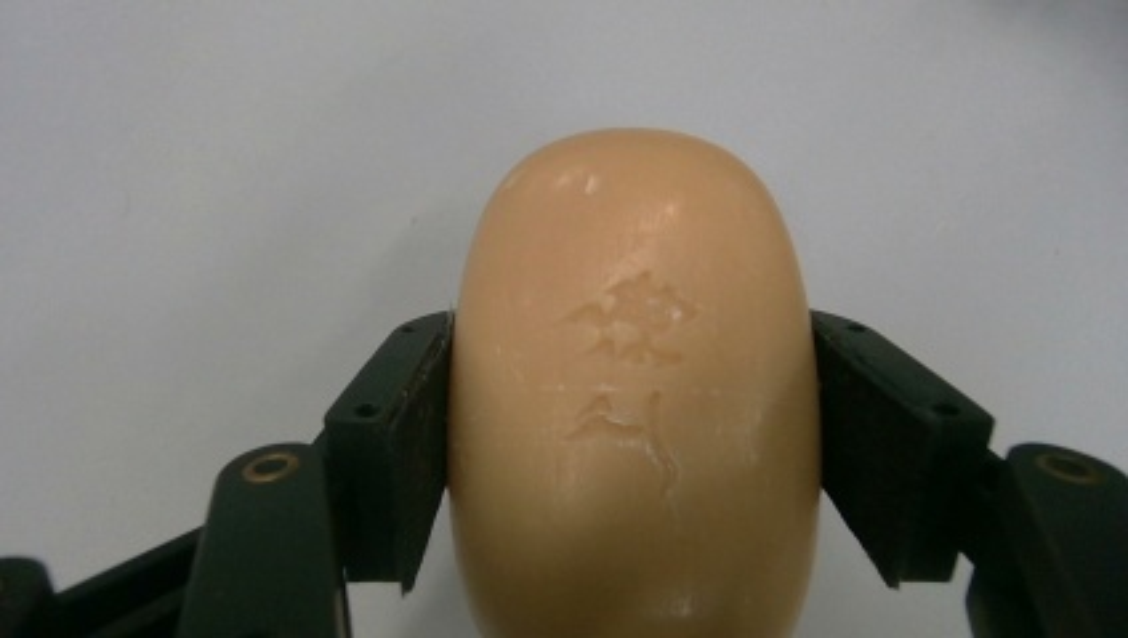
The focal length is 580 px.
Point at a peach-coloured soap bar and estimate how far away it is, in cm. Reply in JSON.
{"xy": [637, 402], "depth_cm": 7.5}
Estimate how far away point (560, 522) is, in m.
0.07
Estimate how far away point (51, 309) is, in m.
0.15
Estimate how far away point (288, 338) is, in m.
0.15
